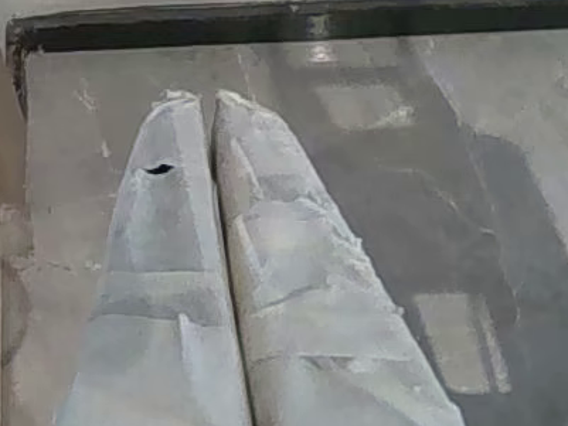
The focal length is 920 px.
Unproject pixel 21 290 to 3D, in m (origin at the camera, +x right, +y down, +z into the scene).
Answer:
(-0.199, 0.059, 0.673)

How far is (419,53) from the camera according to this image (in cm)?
78.7

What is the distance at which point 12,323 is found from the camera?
66.4 cm

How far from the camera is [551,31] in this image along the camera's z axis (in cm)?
81.0

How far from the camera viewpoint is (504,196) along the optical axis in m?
0.755

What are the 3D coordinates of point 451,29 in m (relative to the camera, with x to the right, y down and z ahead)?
(0.135, -0.156, 0.796)

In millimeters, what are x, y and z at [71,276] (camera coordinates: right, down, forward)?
(-163, 48, 683)

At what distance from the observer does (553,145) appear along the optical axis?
2.542 ft

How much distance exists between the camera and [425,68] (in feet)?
2.566

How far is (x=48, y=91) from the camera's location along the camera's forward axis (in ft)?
2.400

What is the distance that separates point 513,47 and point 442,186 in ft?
0.470

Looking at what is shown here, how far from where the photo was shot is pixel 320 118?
29.69 inches

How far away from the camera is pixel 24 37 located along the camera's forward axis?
0.719 meters

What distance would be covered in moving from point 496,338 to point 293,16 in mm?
296

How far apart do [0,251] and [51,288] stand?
0.050 meters
